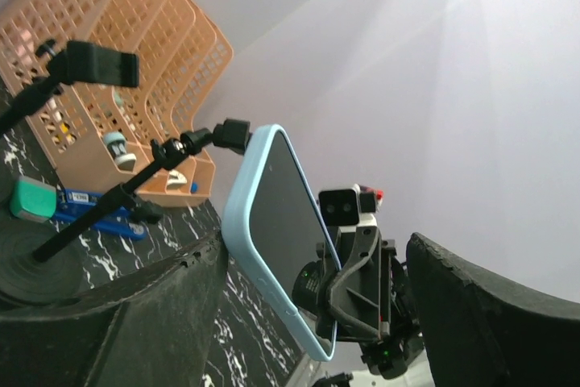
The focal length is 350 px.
### Gripper aimed at the phone, within 40 millimeters?
A: No
B: Yes
B

### what is distance of the phone to the camera
A: 282 millimeters
B: 157 millimeters
B

